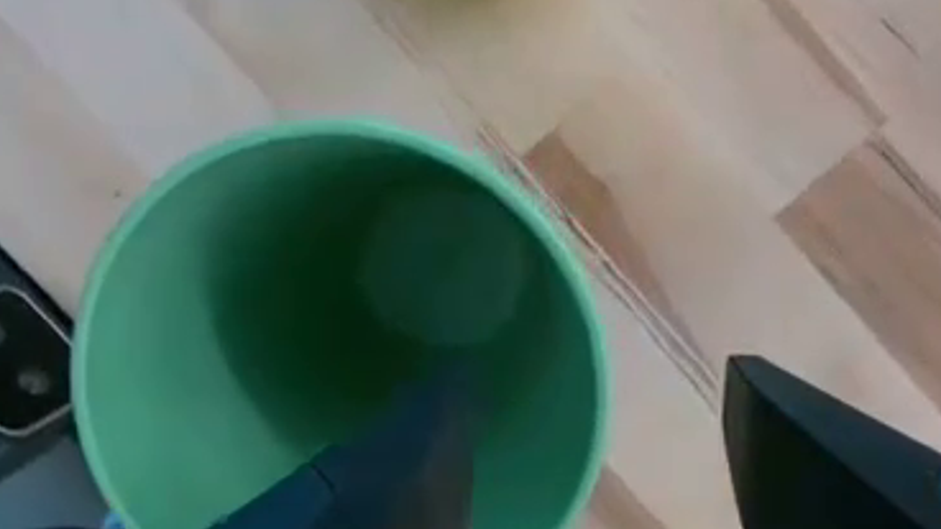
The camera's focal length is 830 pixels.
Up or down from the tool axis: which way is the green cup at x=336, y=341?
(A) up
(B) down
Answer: B
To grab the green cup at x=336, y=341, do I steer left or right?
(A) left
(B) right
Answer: A
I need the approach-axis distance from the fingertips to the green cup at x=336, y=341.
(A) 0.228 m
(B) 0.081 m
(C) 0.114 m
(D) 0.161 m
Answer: C
